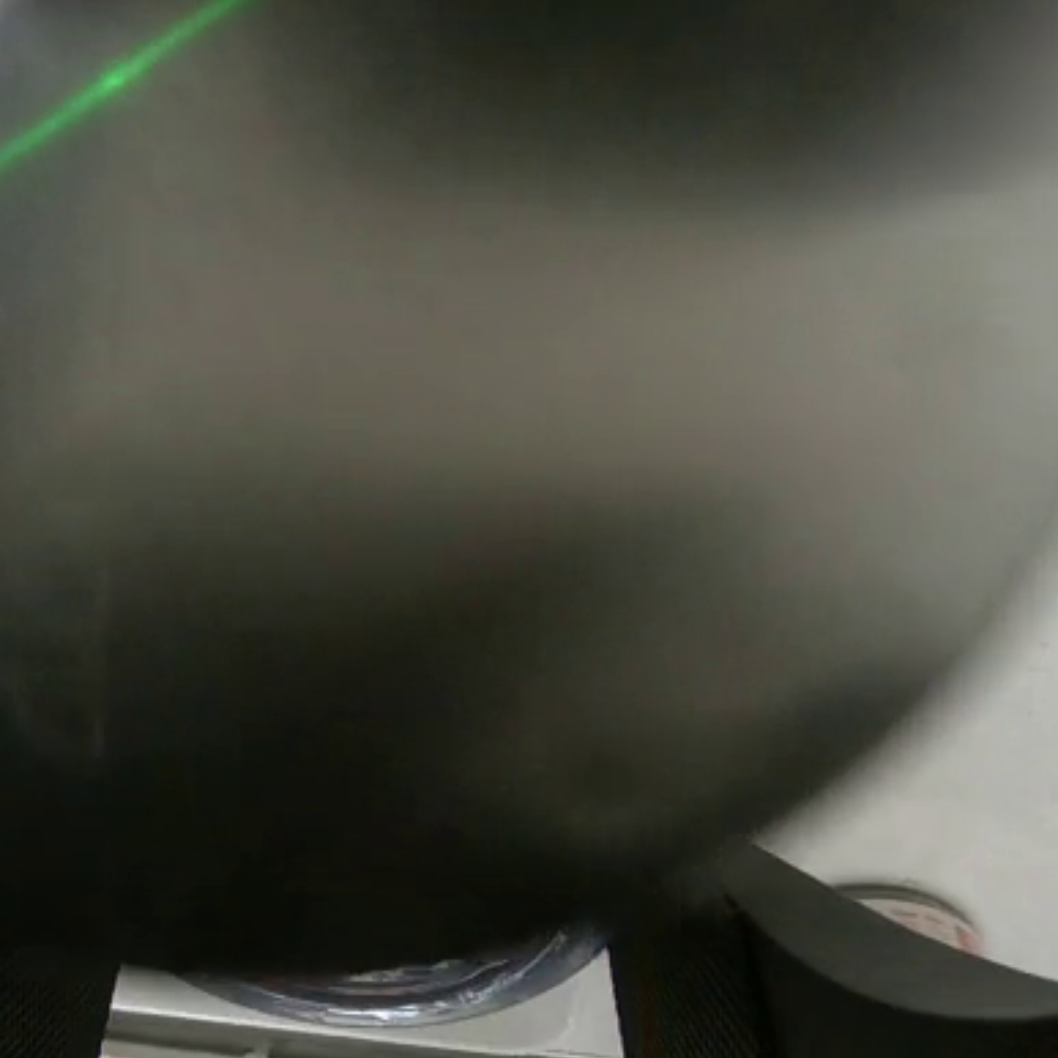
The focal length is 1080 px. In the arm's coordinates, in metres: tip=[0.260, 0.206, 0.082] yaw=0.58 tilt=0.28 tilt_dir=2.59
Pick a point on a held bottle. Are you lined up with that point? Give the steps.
Held bottle: pixel (362, 523)
Where the gripper would land: (428, 530)
Error right in the image ≈ -0.012 m
Error up in the image ≈ 0.001 m
Image right, in the arm's axes = (cos(yaw), sin(yaw)) = (cos(0.58), sin(0.58)) = (0.836, 0.548)
Image up, in the arm's axes = (-sin(yaw), cos(yaw)) = (-0.548, 0.836)
Move = error right × image right + error up × image up = -0.012 × (0.836, 0.548) + 0.001 × (-0.548, 0.836) = (-0.011, -0.006) m
Target = tip + move = (0.260, 0.206) + (-0.011, -0.006) = (0.249, 0.200) m
Distance to move = √((-0.011)² + (-0.006)²) = 0.013 m
Lined up (within 0.02 m)? 0.013 < 0.02, so yes
